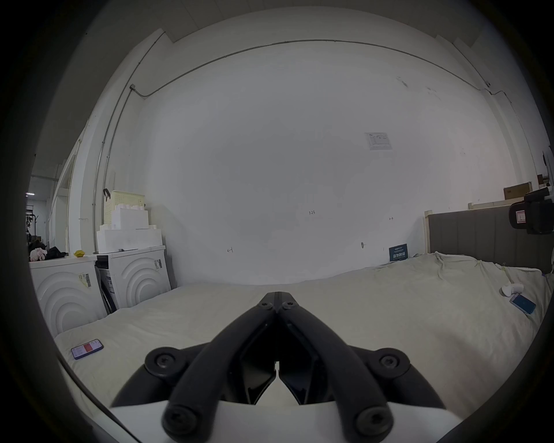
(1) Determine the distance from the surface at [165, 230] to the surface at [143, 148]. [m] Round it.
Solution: 1.1
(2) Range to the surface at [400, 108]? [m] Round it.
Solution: 1.0
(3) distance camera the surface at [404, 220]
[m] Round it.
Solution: 1.0
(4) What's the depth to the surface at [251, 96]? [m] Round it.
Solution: 1.2
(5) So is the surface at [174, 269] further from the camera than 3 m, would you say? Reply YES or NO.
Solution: NO.
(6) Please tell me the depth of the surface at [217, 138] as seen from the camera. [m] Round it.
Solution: 1.3
